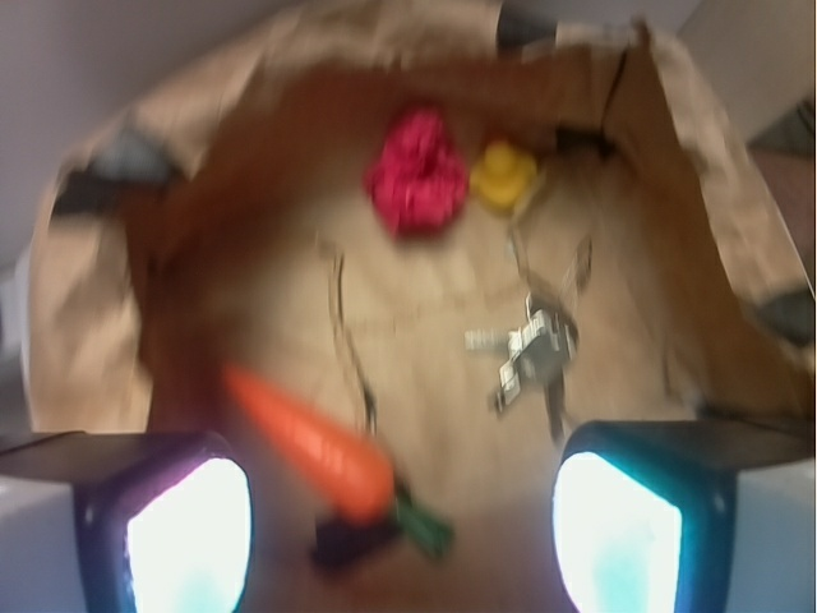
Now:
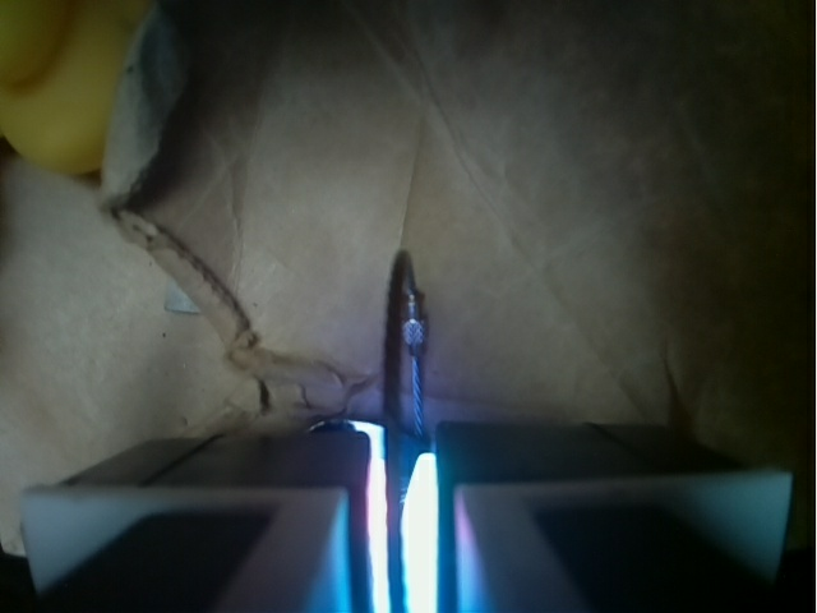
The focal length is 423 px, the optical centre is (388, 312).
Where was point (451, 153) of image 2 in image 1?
[604, 231]
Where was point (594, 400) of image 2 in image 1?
[634, 328]
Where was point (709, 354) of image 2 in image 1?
[679, 318]
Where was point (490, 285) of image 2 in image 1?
[606, 277]
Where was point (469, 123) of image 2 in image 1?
[612, 223]
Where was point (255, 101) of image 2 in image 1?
[547, 201]
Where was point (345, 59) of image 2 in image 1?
[577, 195]
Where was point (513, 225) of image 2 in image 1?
[619, 260]
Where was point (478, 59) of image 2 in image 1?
[620, 205]
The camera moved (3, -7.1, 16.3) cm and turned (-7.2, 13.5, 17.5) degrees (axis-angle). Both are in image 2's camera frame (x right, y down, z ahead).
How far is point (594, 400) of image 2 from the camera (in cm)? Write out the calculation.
Same point in image 1: (634, 328)
Lens distortion: small
With the camera's turn undone = (634, 328) rotated by (7.2, -13.5, -17.5) degrees = (505, 222)
Disparity in y = 222 - 400 = -178 px
Pixels from centre = 222 - 312 = -90 px
Depth = (focal length × move down - pixels from centre × move ahead) / disparity = (423 × (-7.1) - (-90) × 16.3) / (-178) = (-3003.3 - (-1467)) / (-178) = -1536.3 / (-178) = 8.6 cm
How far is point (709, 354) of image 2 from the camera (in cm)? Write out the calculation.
Same point in image 1: (679, 318)
Lens distortion: too large to triangulate
Depth ≈ 7.4 cm
